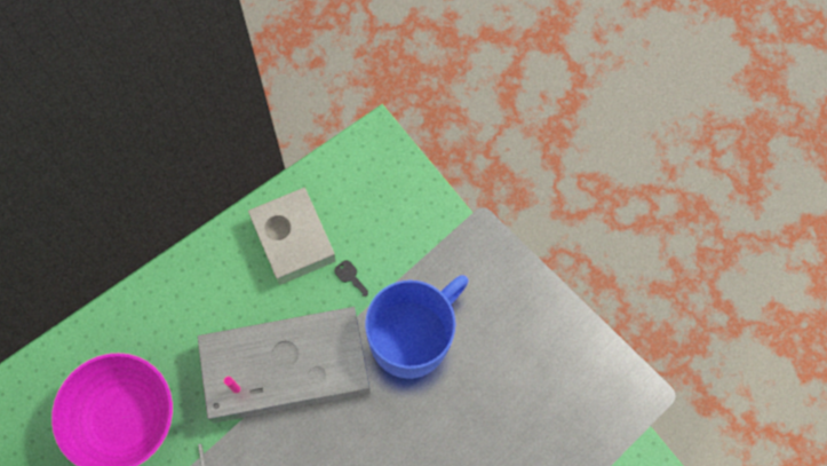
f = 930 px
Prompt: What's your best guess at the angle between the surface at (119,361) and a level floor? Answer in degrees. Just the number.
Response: 67

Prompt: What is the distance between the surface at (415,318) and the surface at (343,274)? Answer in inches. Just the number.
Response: 3

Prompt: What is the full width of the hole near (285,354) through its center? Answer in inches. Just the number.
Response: 1

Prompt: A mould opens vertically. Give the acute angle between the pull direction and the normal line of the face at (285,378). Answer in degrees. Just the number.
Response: 0

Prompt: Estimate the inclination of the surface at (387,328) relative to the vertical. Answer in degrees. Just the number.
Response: 90

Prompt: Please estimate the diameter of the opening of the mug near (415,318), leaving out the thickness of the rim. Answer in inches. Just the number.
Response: 3

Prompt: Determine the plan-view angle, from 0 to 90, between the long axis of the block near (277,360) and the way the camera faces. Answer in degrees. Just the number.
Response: 74

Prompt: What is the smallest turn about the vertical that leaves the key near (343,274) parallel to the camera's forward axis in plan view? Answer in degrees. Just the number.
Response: 45

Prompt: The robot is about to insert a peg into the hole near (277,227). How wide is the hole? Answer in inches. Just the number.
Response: 1

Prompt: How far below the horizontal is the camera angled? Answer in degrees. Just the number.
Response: 71

